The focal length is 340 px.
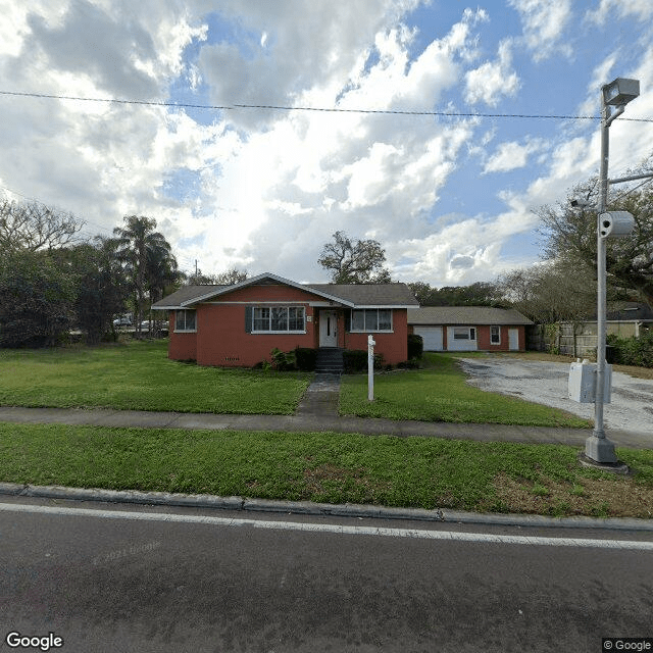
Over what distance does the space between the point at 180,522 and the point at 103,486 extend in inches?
56.1

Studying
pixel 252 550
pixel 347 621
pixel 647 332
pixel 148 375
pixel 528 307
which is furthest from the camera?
pixel 528 307

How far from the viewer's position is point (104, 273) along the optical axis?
2847 cm

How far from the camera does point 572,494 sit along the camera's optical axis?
436 centimetres

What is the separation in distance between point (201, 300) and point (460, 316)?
73.4 ft

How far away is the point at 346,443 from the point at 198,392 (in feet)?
18.4

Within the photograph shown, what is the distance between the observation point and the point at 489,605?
105 inches

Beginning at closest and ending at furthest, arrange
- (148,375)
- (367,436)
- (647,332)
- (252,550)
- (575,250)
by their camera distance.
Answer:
(252,550), (367,436), (148,375), (575,250), (647,332)

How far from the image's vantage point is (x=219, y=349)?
15672 millimetres

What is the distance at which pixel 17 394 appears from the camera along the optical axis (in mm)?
9086

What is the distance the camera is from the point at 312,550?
3.30 metres

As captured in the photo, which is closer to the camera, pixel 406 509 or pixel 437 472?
pixel 406 509

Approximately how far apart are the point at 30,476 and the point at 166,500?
6.86 feet

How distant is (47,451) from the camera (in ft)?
17.7

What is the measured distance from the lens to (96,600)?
2.65 metres

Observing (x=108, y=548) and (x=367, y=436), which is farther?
(x=367, y=436)

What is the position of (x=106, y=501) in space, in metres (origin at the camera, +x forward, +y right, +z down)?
(4.21, -2.76, 2.19)

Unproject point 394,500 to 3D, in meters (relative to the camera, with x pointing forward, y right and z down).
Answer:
(4.10, 0.83, 2.12)

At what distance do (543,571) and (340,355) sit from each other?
12.6 m

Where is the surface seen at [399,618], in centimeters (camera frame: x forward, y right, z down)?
(252, 55, 219)

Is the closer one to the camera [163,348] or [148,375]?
[148,375]

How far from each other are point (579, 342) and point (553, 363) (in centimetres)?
674

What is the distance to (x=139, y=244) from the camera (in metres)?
33.8
